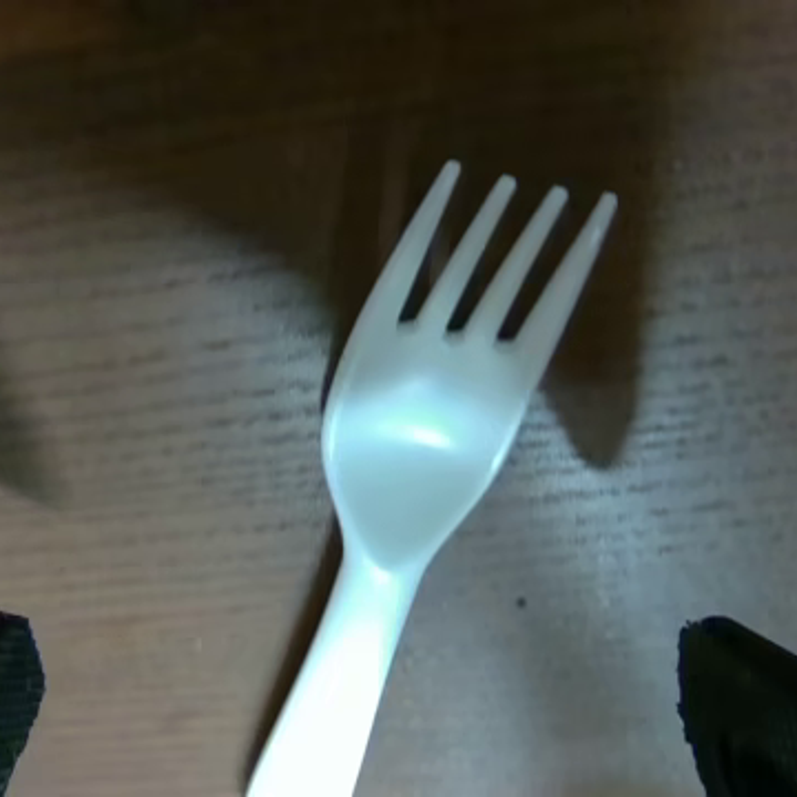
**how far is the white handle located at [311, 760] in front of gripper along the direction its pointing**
About 29 millimetres.

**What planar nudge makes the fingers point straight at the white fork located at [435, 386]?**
Right by 12 millimetres and up by 32 millimetres.

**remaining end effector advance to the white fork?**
About 15 millimetres.

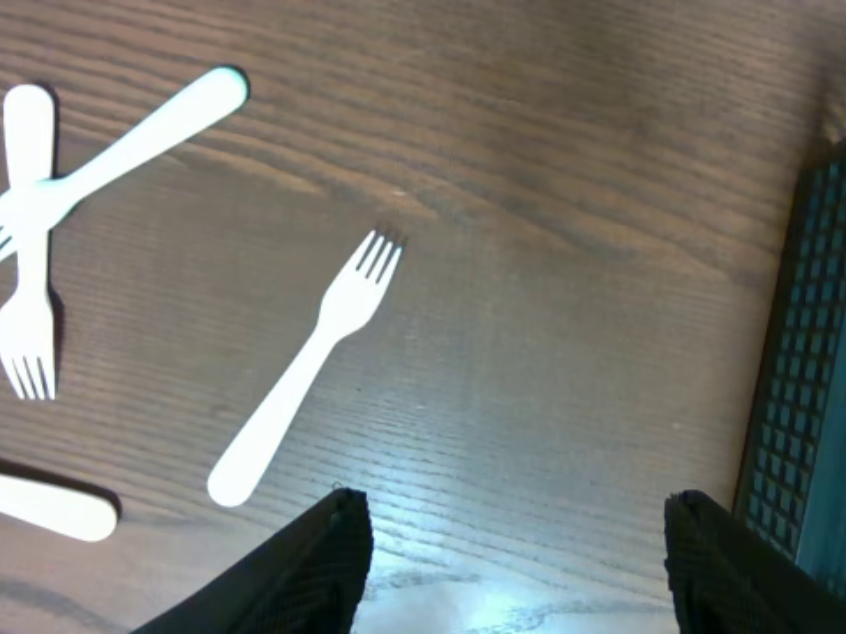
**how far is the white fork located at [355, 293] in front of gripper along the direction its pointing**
About 203 millimetres.

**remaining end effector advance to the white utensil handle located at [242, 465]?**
About 161 millimetres.

